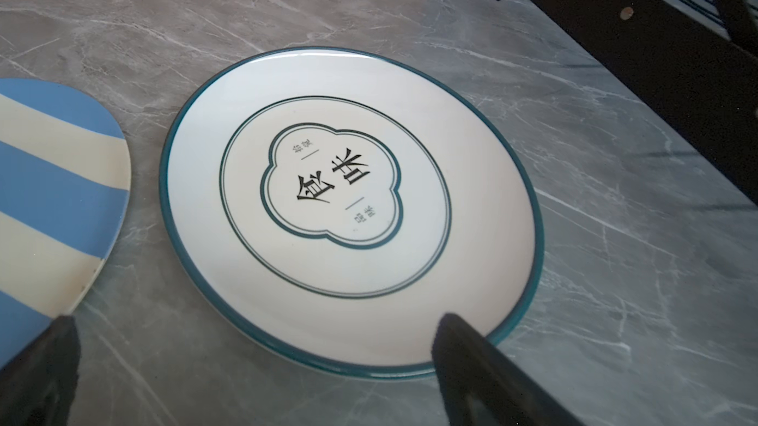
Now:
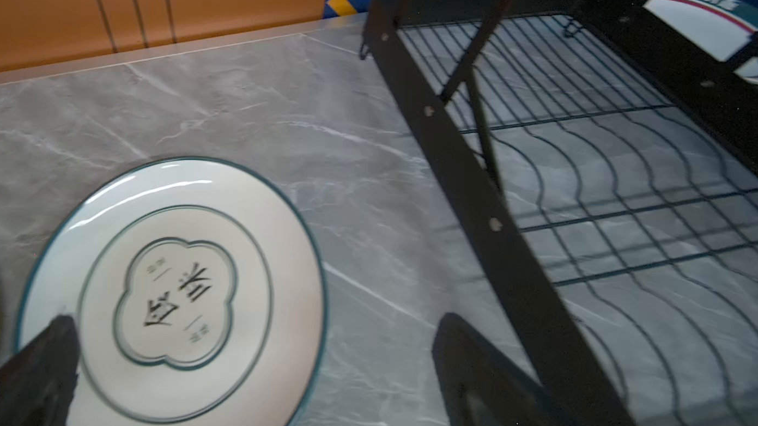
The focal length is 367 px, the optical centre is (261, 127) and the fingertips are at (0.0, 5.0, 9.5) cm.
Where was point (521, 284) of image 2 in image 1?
out of view
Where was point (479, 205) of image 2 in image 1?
[732, 93]
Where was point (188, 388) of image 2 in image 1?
[361, 266]
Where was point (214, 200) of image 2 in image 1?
[361, 94]
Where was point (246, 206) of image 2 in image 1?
[404, 102]
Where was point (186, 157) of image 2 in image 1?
[329, 47]
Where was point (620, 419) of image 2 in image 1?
out of view
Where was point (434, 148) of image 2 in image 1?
[635, 52]
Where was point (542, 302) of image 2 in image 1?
out of view
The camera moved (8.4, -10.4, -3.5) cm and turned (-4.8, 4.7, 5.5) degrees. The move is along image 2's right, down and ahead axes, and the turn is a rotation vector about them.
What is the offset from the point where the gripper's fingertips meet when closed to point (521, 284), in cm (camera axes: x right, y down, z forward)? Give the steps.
In image 1: out of view, so can't triangulate
Estimated depth ≈ 22.5 cm
Right of the camera ≈ 16.1 cm
Down from the camera ≈ 9.1 cm
Offset = (right, down, depth) - fingertips = (16.1, 9.1, 22.5) - (0.0, 5.0, 9.5) = (16.1, 4.1, 13.0) cm
Between the fingers? no
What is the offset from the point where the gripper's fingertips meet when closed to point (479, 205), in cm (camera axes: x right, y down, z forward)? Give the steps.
In image 1: (732, 93)
Lens distortion: small
With the camera's turn undone = (732, 93) rotated by (4.8, -4.7, -5.5) degrees = (660, 26)
Parallax in x = 660 - 479 = 181 px
Pixels from centre = 660 - 261 = 399 px
Depth = (focal length * move right - pixels from centre * move ahead) / parallax = (367 * 8.4 - 399 * (-3.5)) / 181 = (3082.8 - (-1396.5)) / 181 = 4479.3 / 181 = 24.7 cm
Right of the camera ≈ 14.7 cm
Down from the camera ≈ 5.0 cm
Offset = (right, down, depth) - fingertips = (14.7, 5.0, 24.7) - (0.0, 5.0, 9.5) = (14.7, 0.0, 15.2) cm
Between the fingers? no
